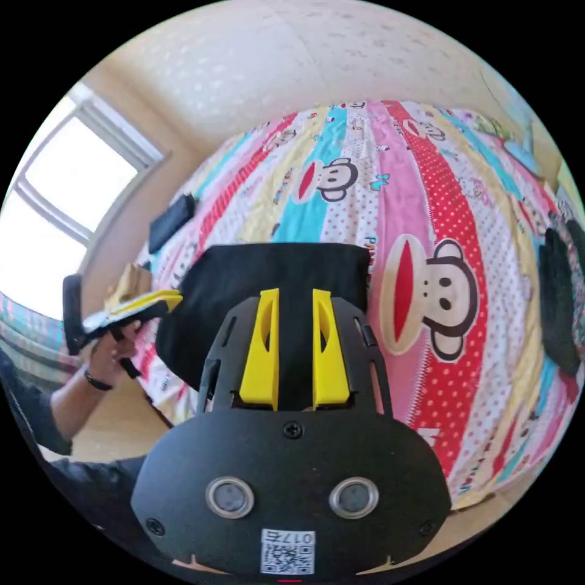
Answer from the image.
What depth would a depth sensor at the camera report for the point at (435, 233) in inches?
8.1 in

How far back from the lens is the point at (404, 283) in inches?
8.2 in

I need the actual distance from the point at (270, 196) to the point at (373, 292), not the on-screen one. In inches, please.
13.2 in

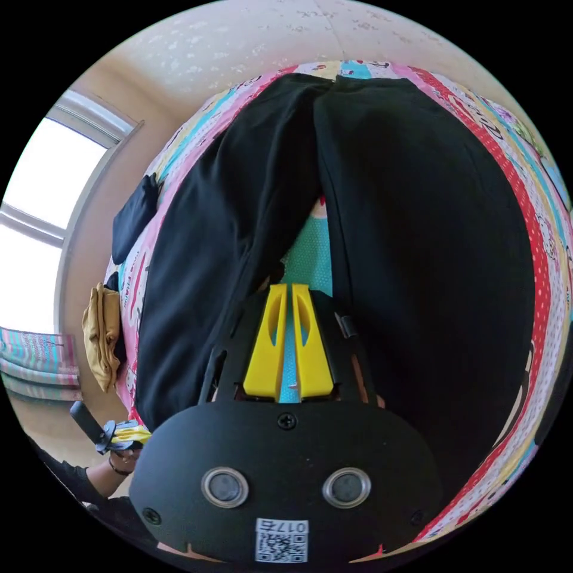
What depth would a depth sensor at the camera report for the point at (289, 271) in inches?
6.2 in

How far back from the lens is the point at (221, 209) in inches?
7.1 in

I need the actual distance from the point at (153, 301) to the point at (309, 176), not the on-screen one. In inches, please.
11.7 in

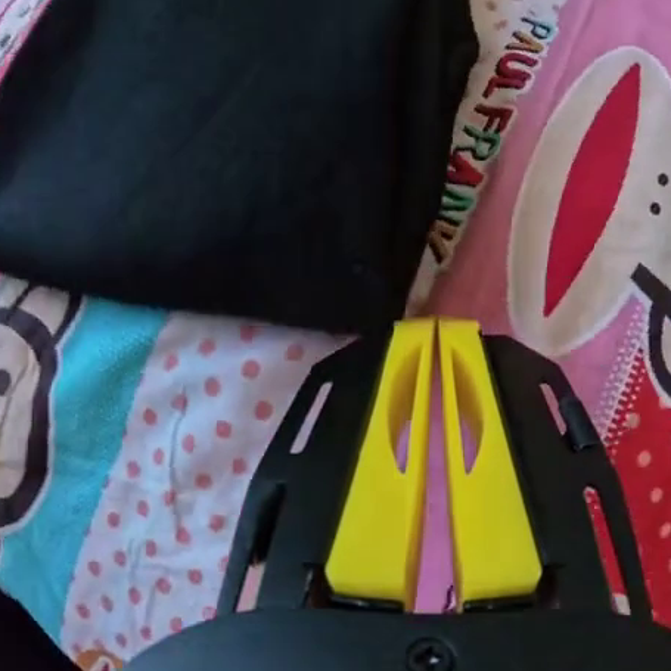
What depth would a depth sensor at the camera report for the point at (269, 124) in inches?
6.0 in

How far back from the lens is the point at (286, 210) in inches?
6.2 in

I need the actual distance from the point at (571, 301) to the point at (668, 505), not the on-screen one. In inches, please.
3.9 in

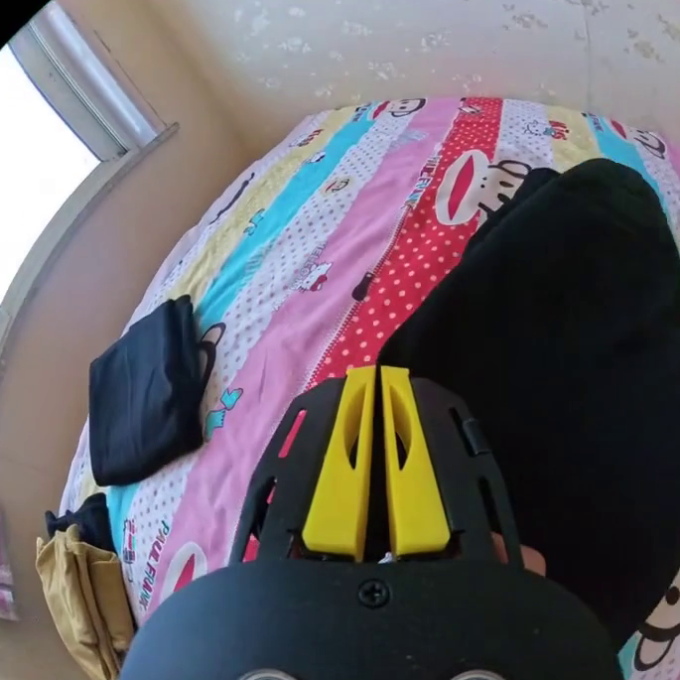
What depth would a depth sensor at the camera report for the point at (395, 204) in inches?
14.5 in

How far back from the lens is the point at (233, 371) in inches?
12.6 in

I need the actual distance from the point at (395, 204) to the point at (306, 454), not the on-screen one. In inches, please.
14.9 in

